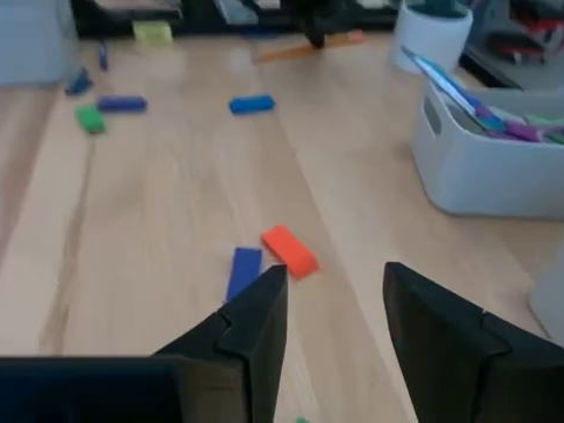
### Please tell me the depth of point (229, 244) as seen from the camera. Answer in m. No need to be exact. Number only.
0.29

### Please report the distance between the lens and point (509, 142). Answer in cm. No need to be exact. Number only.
26

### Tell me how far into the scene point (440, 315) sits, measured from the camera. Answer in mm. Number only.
71

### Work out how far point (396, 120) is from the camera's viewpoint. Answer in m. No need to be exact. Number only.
0.43

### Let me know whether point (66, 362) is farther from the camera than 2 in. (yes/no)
No

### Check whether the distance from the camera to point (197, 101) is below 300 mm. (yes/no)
No

